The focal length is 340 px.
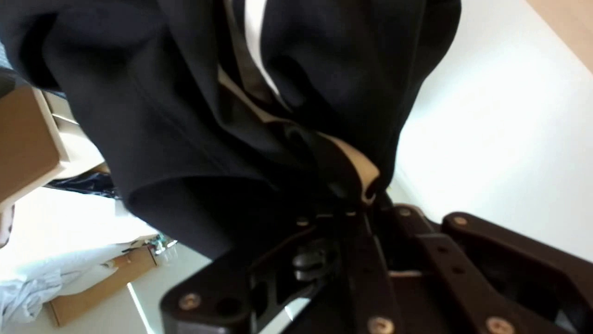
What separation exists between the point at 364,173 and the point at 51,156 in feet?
7.945

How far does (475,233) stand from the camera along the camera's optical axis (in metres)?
0.113

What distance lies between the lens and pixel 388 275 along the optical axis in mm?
91

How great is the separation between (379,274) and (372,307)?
1.5 centimetres

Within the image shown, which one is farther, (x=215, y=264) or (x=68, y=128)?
(x=68, y=128)

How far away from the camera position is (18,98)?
2.172 m

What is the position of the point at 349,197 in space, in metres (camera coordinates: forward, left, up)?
(0.138, -0.021, -0.012)

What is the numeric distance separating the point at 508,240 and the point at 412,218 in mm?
31

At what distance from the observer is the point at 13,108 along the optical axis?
2149mm

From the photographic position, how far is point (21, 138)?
81.88 inches

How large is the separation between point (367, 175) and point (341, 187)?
11mm

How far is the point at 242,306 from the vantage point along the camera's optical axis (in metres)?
0.086

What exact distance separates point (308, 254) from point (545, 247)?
0.075m

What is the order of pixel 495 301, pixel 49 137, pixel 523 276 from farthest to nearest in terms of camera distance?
pixel 49 137 → pixel 523 276 → pixel 495 301

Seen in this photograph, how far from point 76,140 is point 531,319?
2614 mm

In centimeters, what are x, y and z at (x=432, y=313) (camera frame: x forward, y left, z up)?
(8.2, -3.2, -3.5)

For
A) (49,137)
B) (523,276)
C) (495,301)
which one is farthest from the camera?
(49,137)

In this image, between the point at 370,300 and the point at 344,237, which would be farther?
the point at 344,237

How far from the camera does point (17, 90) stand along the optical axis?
2192mm

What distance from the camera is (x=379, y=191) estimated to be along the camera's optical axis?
0.149m

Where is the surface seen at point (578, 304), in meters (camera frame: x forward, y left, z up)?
(0.088, -0.072, -0.035)

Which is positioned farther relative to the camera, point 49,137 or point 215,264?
point 49,137

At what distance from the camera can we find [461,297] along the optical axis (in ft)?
0.250
